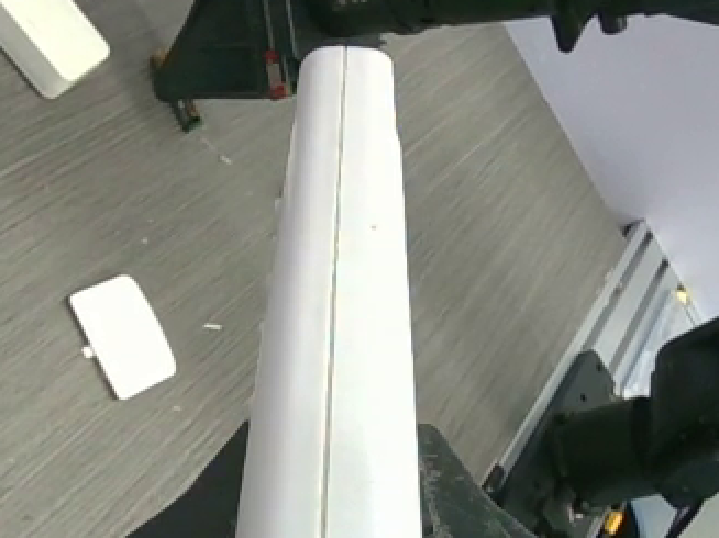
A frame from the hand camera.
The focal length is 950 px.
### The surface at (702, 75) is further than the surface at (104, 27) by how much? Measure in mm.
305

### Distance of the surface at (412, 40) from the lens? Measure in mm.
679

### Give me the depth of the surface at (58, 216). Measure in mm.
410

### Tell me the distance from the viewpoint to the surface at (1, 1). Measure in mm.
401

